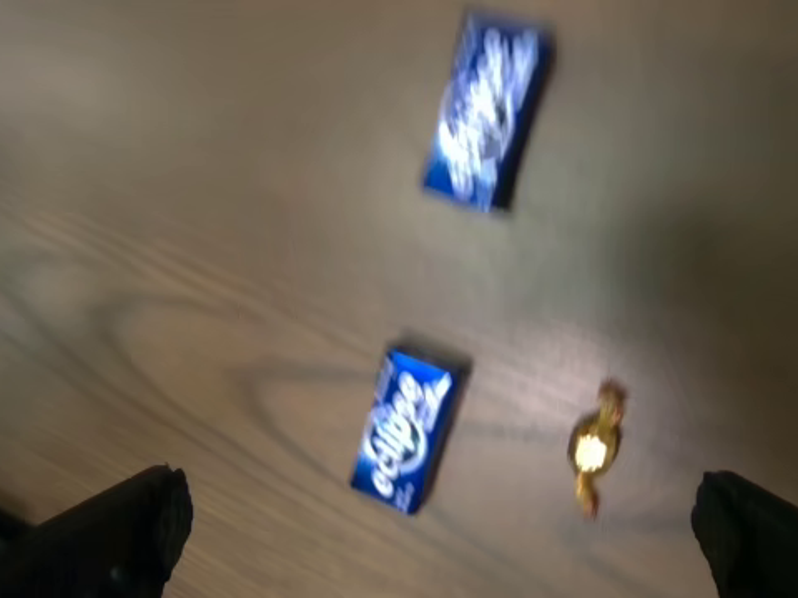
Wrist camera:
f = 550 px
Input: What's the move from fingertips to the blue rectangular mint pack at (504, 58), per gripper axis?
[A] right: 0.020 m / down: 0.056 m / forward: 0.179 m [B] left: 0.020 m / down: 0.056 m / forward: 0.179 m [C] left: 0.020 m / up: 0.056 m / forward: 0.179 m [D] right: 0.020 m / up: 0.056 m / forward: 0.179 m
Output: D
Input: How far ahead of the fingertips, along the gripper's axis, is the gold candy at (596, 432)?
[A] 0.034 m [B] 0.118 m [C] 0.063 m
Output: B
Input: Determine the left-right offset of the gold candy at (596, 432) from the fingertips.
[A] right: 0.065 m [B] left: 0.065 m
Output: A
